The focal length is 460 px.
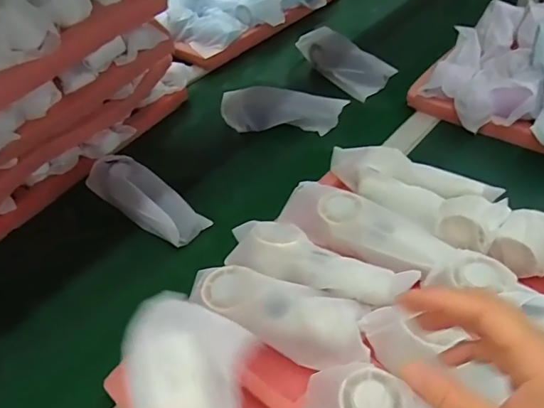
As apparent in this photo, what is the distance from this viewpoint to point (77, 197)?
73.9 cm

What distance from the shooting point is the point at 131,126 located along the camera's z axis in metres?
0.77

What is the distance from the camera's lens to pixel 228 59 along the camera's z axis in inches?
36.63

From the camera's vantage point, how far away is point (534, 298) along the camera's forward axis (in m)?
0.42

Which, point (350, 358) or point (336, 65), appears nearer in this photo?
point (350, 358)

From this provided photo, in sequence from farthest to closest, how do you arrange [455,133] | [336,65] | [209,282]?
[336,65], [455,133], [209,282]

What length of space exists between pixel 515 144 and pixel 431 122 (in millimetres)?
126

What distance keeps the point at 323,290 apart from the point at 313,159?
1.190 ft

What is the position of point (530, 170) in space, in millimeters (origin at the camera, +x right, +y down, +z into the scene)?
(369, -47, 655)

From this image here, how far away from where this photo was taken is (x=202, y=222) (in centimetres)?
60.5

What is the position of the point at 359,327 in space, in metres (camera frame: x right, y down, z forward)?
(0.082, 0.115, 0.425)

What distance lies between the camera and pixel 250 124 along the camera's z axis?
756 mm

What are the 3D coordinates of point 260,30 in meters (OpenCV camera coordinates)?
(-0.024, -0.364, 0.962)

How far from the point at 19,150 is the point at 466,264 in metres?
0.55

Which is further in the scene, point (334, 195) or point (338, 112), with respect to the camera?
point (338, 112)

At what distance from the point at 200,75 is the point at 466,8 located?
74.1 centimetres

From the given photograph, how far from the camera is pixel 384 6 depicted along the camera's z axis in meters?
1.06

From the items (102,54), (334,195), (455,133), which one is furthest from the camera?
(455,133)

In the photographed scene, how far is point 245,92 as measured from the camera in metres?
0.74

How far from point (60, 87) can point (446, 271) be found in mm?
544

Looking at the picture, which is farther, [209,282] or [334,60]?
[334,60]

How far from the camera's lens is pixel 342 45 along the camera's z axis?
0.83 m

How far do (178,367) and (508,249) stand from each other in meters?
0.36
